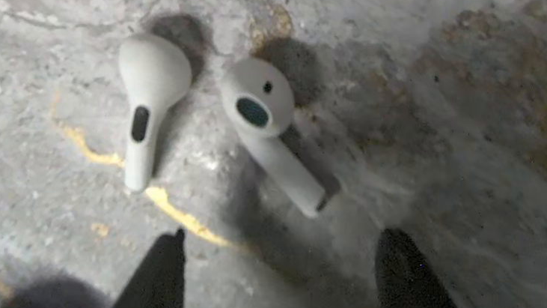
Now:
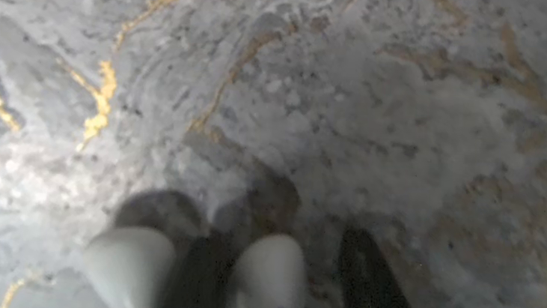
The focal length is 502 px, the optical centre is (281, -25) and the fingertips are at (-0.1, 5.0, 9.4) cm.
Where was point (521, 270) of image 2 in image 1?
[510, 109]
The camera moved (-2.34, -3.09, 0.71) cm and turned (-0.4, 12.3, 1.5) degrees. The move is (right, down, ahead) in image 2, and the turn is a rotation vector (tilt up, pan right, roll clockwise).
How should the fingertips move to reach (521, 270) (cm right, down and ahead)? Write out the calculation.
Match in image 1: (510, 109)
Lens distortion: small
Without the rotation = (510, 109) rotated by (0.4, -12.3, -1.5) degrees = (393, 92)
Parallax in y = 92 - 270 = -178 px
Pixels from centre = 92 - (-25) = 117 px
Depth = (focal length × move down - pixels from centre × move ahead) / parallax = (502 × (-3.09) - 117 × 0.71) / (-178) = (-1551.18 - 83.07) / (-178) = -1634.25 / (-178) = 9.2 cm
Right of the camera ≈ 4.4 cm
Down from the camera ≈ 5.1 cm
From the fingertips = (right, down, depth) - fingertips = (4.4, 5.1, 9.2) - (-0.1, 5.0, 9.4) = (4.5, 0.1, -0.2) cm
Between the fingers? maybe
